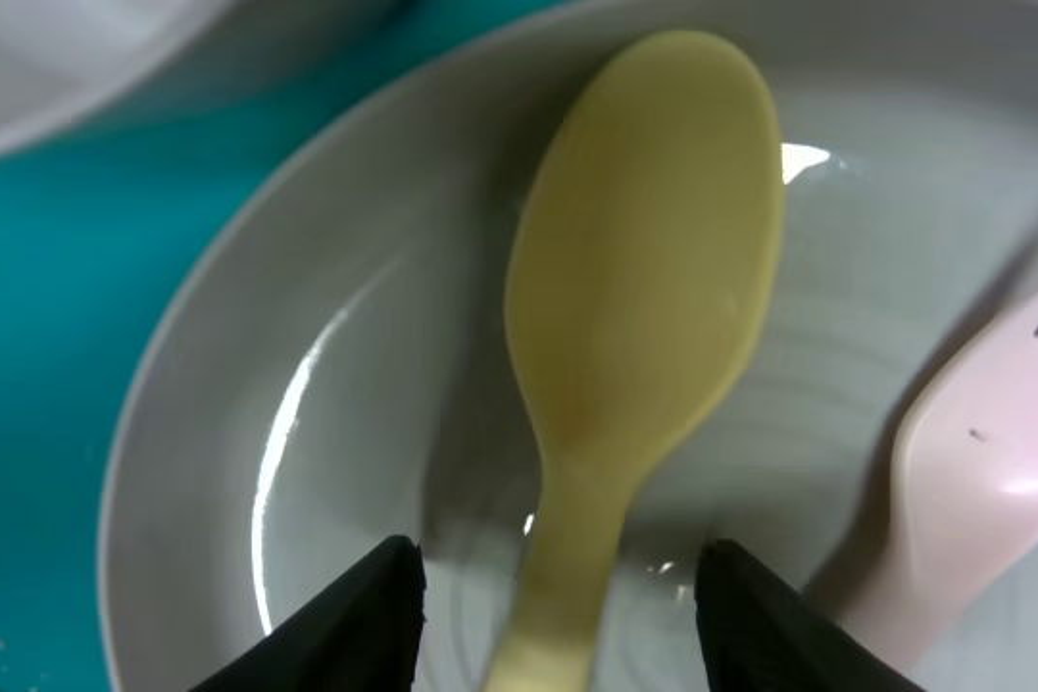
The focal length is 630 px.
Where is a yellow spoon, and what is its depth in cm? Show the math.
Position in the image: (646, 248)
Opposite edges: (508, 340), (723, 394)
Apparent size = √((723 - 508)² + (394 - 340)²) = 222 px
Real size ≈ 3.0 cm
Depth = focal length · real size / apparent size = 630 · 3.0 / 222 = 8.5 cm
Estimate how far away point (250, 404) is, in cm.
9.5
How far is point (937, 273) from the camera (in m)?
0.084
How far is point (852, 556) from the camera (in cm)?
9.8
